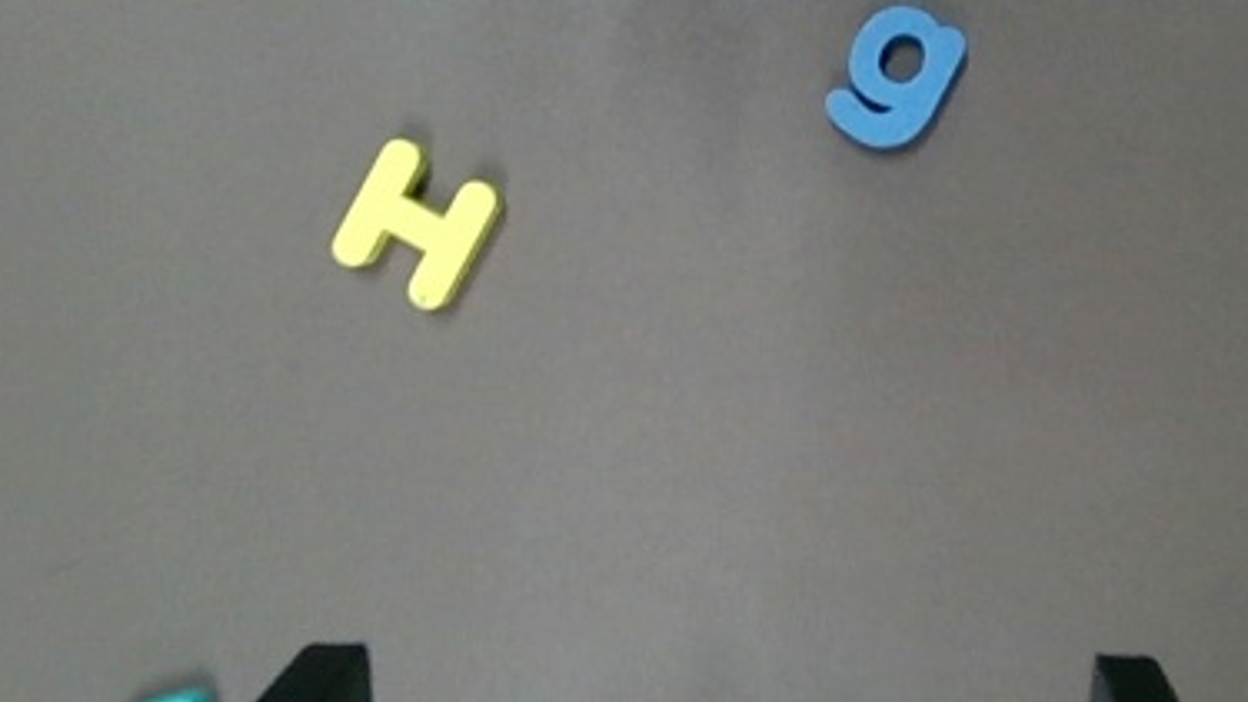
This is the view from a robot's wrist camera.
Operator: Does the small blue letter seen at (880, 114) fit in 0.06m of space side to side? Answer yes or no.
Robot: yes
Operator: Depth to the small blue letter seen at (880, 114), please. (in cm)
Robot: 29.6cm
